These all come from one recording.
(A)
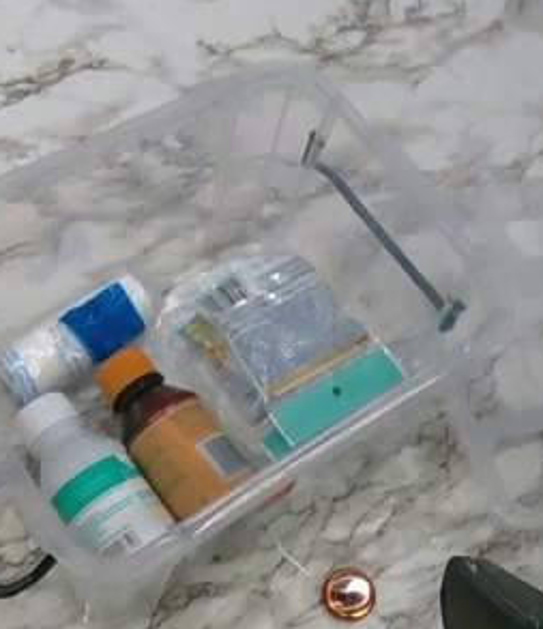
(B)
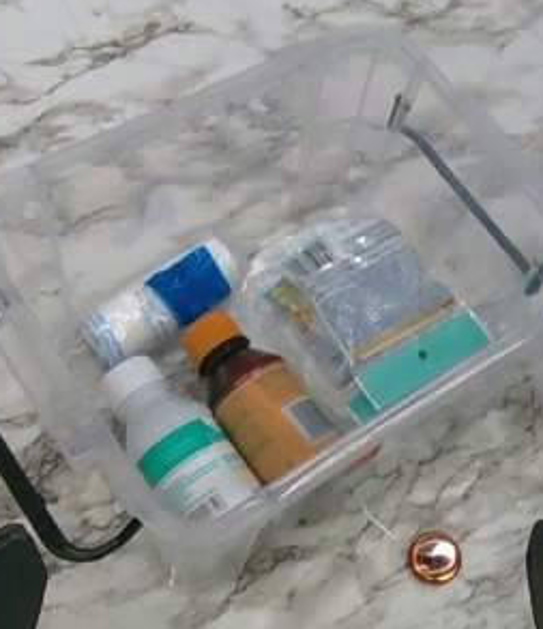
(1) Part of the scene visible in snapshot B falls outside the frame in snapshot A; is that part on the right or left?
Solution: left
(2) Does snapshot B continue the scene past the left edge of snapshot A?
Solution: yes
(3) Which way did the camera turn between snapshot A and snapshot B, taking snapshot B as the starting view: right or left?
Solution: right
